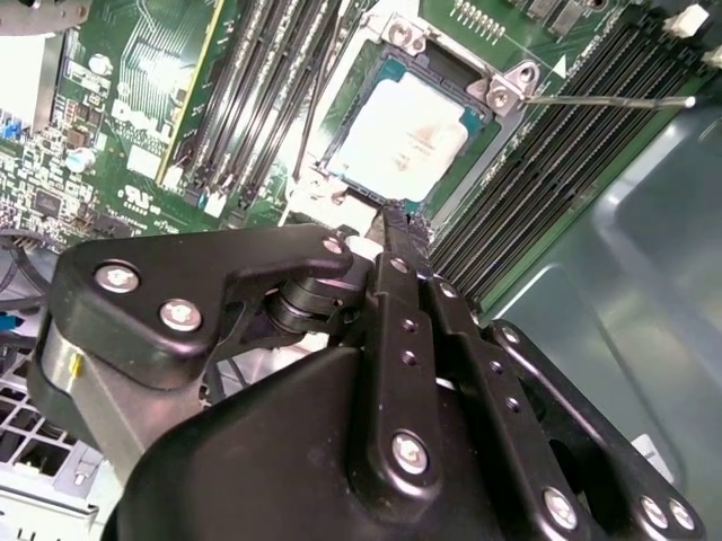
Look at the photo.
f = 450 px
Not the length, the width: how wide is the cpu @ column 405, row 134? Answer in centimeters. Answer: approximately 4.4 cm
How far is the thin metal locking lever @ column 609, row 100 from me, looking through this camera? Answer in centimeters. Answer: approximately 13.4 cm
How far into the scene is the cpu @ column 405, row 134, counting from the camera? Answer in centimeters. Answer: approximately 18.3 cm
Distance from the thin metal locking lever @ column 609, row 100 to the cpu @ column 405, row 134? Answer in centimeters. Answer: approximately 7.5 cm
